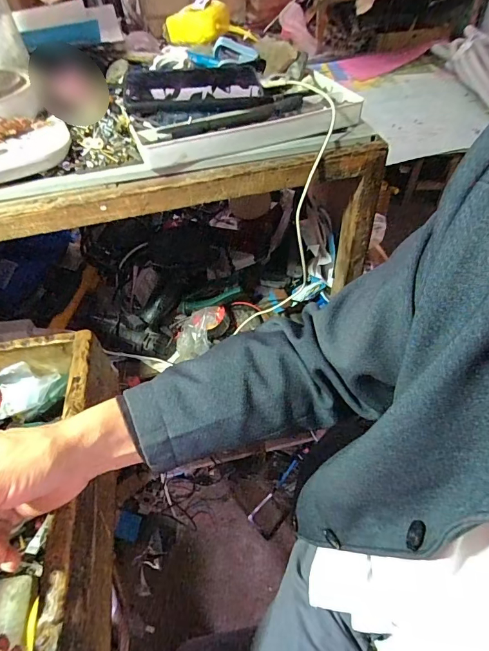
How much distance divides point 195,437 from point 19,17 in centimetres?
63.1

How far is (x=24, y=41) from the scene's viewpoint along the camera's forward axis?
19.47 inches

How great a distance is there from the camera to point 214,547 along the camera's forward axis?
0.972 meters

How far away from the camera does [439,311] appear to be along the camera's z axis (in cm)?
24.8

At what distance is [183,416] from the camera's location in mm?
349

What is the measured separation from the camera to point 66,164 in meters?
0.455

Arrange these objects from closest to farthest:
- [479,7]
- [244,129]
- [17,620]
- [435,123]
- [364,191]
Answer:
1. [17,620]
2. [244,129]
3. [364,191]
4. [435,123]
5. [479,7]

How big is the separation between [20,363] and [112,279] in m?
0.393

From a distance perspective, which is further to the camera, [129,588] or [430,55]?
[430,55]

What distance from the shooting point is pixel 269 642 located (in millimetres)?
412

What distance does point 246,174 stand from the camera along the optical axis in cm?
46.0

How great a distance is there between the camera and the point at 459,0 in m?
2.028

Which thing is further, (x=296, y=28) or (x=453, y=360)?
(x=296, y=28)

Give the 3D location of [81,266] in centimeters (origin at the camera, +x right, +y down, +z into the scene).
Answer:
(-32.6, -11.8, 80.5)

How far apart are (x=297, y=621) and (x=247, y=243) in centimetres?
60.4

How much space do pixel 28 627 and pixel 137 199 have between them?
1.372 feet

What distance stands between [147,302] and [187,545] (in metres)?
0.602

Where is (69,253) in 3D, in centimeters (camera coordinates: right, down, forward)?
(-34.5, -14.2, 79.4)

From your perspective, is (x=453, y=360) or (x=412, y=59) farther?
(x=412, y=59)

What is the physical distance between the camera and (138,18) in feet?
7.296

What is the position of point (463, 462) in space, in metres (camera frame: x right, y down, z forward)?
(0.137, 0.085, 0.257)

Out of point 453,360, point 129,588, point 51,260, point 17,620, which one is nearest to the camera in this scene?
point 453,360

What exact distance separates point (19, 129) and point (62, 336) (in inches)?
9.63
